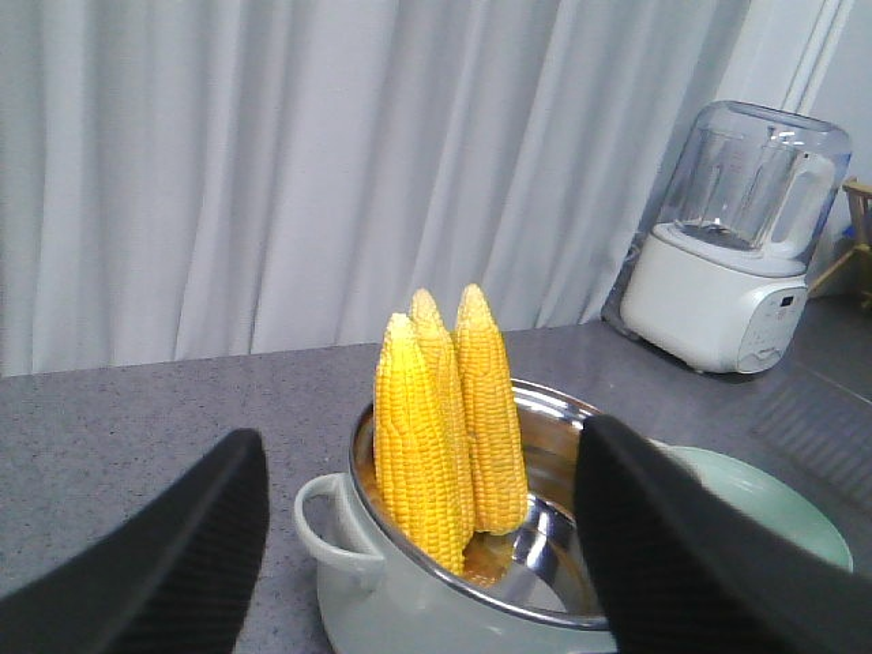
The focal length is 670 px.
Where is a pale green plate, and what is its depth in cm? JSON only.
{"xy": [767, 500], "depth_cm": 68.6}
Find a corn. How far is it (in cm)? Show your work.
Pixel: (483, 361)
Edges: (476, 285), (504, 532)
Size in pixels = √((504 - 476)² + (532 - 285)²) = 249 px
Physical size ≈ 18.0 cm
Distance from the camera = focal length × physical size / size in pixels = 670 × 18.0 / 249 = 48.4 cm
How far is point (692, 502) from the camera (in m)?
0.088
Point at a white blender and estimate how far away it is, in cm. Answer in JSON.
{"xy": [715, 293], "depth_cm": 91.0}
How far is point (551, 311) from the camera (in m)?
1.006
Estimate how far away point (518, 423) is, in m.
0.499
